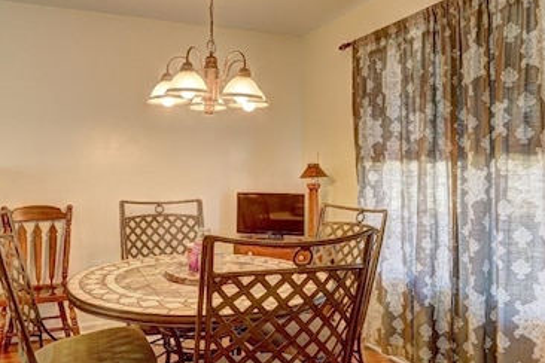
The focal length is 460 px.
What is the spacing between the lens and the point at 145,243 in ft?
10.2

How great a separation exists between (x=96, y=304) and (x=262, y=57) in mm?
3065

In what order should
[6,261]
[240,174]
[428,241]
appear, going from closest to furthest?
[6,261] → [428,241] → [240,174]

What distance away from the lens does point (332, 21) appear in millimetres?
3885

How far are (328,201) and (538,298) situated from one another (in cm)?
195

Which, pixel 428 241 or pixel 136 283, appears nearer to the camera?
pixel 136 283

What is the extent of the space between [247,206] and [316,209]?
0.58 metres

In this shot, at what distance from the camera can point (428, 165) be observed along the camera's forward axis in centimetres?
282

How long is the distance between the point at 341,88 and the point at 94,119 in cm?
199

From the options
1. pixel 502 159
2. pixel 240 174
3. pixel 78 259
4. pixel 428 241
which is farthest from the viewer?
pixel 240 174

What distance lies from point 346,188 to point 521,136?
5.27 ft

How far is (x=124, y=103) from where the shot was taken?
3597mm

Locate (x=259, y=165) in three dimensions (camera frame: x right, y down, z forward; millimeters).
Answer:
(-128, -143, 4167)

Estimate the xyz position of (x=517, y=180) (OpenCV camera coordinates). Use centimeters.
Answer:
(114, -1, 230)

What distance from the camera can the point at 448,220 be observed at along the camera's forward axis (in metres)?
2.73

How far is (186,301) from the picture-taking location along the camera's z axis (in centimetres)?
169

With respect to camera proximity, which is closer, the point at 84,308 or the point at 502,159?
the point at 84,308

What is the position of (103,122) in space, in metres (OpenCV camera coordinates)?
(-1.35, -0.47, 3.53)

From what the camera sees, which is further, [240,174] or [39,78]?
[240,174]

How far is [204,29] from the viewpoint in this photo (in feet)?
12.6

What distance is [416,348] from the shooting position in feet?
9.44

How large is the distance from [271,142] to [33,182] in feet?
6.70

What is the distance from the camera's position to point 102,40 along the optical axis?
3.51m
